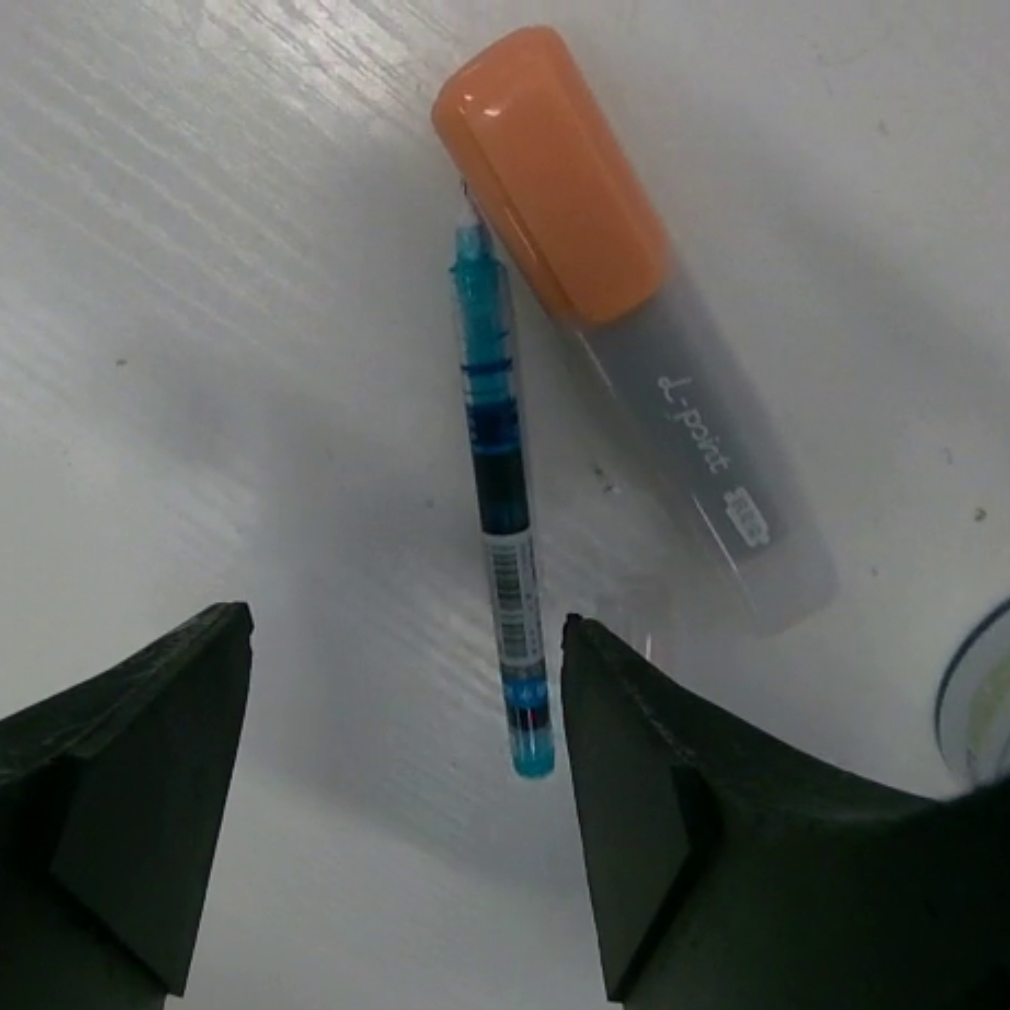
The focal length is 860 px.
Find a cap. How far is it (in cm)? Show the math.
Pixel: (518, 121)
Edge pixels: (482, 54), (624, 313)
Size in the image = √((624 − 482)² + (313 − 54)²) = 295 px
Real size ≈ 4.5 cm
Depth = focal length × real size / size in the image = 860 × 4.5 / 295 = 13.1 cm
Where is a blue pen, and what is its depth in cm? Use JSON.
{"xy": [480, 279], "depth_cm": 14.8}
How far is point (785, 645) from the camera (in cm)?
18.4
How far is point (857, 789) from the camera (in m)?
0.074
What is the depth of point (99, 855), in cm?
8.6
